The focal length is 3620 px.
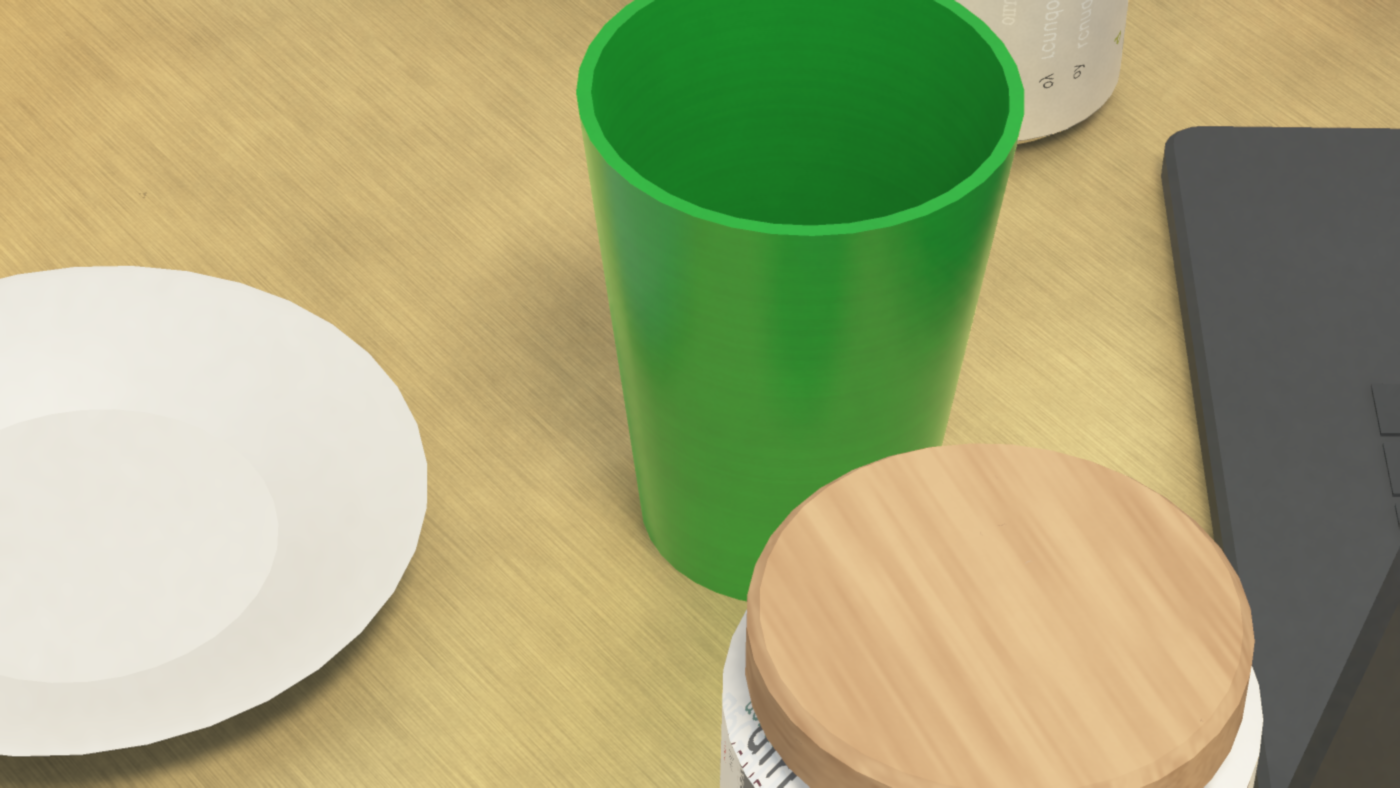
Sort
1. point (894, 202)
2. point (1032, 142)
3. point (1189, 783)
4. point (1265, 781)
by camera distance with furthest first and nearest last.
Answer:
1. point (1032, 142)
2. point (894, 202)
3. point (1265, 781)
4. point (1189, 783)

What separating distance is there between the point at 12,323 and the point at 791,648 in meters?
0.302

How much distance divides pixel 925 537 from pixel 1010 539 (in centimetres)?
1.4

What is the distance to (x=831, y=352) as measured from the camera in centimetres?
70.9

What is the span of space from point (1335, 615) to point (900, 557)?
0.200 metres

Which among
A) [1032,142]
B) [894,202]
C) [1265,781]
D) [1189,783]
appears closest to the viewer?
[1189,783]

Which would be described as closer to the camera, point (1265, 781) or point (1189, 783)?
point (1189, 783)

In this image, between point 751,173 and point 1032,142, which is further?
point 1032,142

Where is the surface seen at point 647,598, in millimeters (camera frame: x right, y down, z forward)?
(-11, 44, 771)

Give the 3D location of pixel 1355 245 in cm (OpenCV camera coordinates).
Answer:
(15.2, -3.5, 84.2)

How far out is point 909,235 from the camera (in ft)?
2.264

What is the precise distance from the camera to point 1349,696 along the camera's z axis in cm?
62.8

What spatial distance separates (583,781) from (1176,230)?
212 mm

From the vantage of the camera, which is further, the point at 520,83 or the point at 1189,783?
the point at 520,83

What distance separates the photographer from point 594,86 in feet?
2.360

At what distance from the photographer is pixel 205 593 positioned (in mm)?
764

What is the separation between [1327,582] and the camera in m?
0.761

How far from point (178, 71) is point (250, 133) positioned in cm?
3.2

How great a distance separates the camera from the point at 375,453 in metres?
0.781

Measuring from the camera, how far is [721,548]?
0.760 meters

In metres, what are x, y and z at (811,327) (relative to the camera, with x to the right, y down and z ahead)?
(0.022, -0.013, 0.703)

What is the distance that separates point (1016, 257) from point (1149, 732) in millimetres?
312

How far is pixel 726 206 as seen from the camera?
77.7 centimetres
